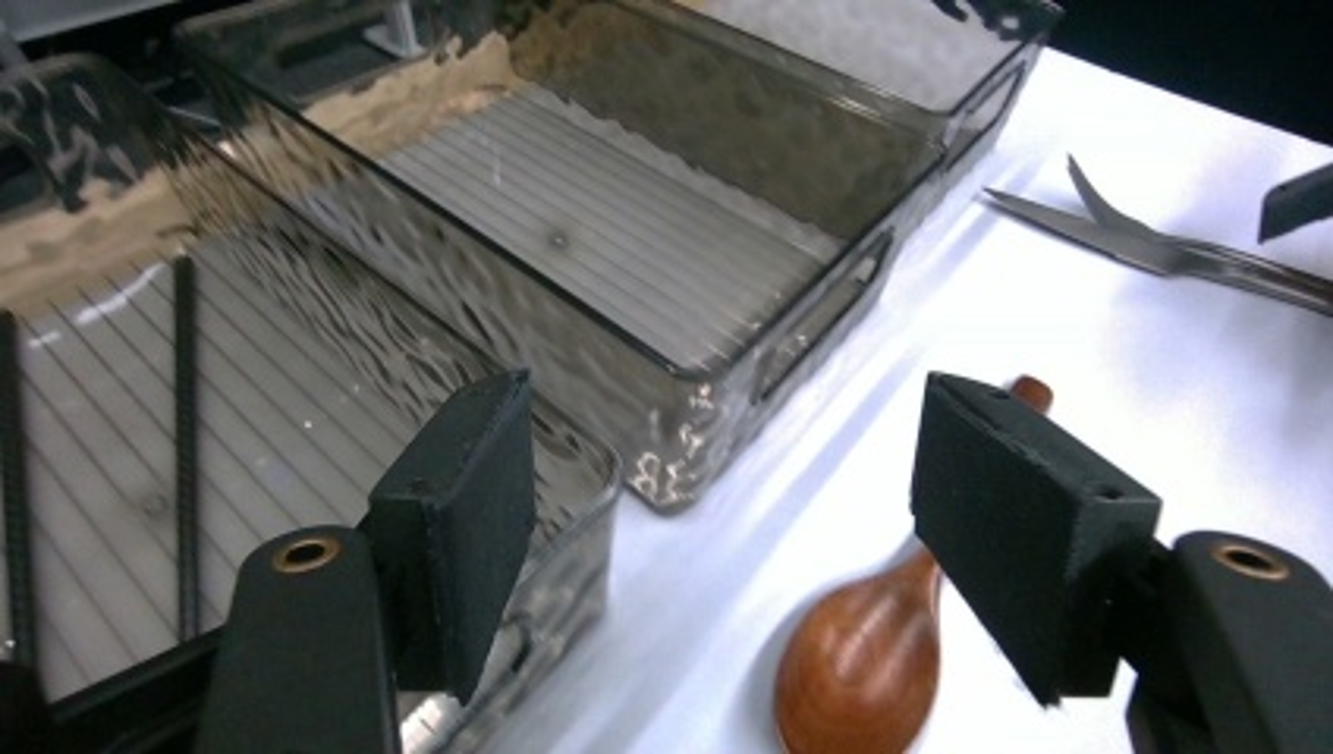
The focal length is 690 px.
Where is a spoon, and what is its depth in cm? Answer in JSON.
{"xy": [859, 667], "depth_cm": 18.5}
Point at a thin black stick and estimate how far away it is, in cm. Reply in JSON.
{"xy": [11, 369], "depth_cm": 24.0}
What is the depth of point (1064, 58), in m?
0.469
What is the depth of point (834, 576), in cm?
22.4
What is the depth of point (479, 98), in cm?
37.8
